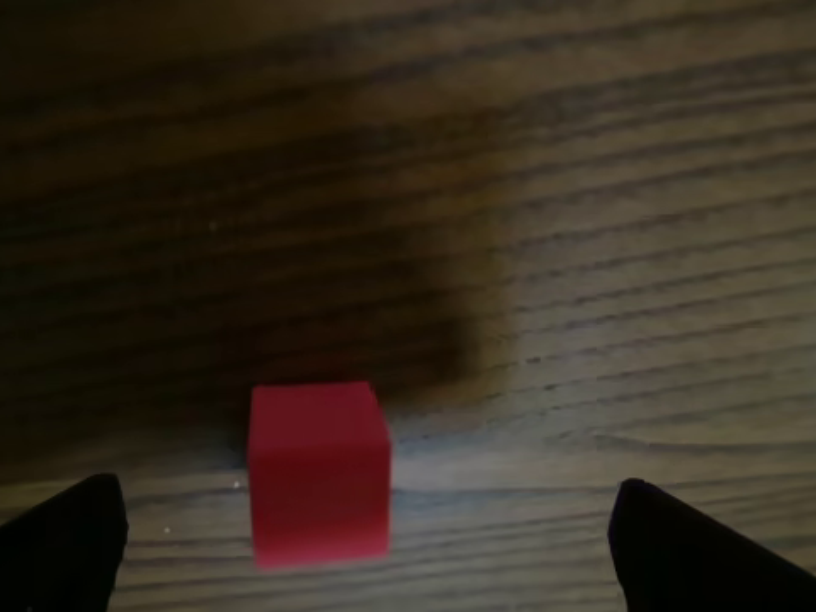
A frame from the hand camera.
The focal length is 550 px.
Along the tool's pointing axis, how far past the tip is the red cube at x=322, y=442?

0.6cm

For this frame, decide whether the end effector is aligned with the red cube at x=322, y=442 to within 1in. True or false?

true

